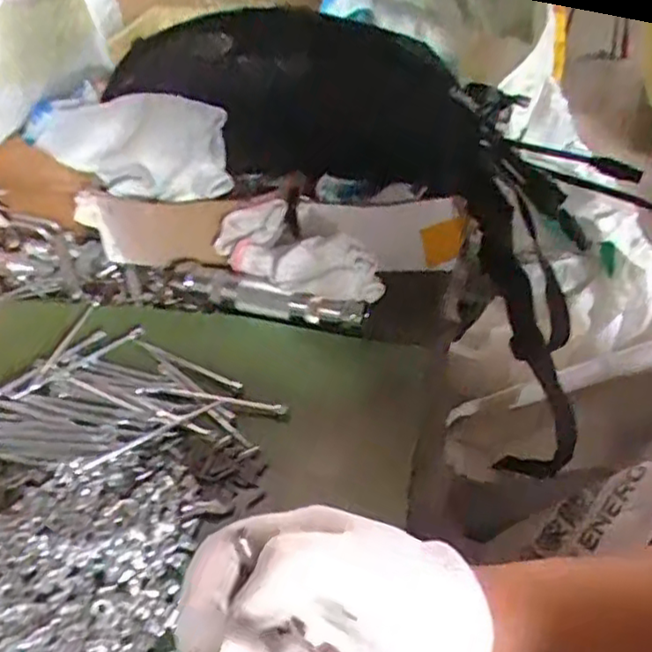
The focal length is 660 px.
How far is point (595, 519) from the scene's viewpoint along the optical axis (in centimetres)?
52.3

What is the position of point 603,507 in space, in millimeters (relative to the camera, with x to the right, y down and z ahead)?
(219, 144, 520)

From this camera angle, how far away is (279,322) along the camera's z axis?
18.15 inches

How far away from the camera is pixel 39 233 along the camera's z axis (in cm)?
52.4

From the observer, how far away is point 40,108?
1.392 ft

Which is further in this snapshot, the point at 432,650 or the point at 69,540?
the point at 69,540

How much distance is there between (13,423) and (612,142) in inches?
52.00

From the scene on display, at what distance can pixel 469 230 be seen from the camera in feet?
1.58

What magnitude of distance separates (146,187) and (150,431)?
0.566 ft

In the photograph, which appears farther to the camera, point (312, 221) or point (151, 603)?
point (312, 221)

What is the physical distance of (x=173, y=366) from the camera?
0.43 m

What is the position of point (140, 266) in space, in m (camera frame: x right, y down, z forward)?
(-0.145, -0.046, 0.514)

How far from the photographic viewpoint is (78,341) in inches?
17.53

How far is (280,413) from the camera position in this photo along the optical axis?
1.326ft

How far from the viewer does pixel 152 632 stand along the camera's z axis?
0.30 m

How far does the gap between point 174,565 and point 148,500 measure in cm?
4.3

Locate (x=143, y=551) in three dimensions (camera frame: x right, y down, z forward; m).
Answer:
(-0.092, 0.114, 0.332)

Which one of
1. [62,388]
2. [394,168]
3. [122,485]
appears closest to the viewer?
[122,485]

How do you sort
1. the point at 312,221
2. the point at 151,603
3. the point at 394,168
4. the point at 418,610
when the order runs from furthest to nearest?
1. the point at 394,168
2. the point at 312,221
3. the point at 151,603
4. the point at 418,610

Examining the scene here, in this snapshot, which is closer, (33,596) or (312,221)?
(33,596)

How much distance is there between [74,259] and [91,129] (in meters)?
0.12

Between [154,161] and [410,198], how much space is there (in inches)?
7.04

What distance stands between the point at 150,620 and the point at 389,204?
0.30m
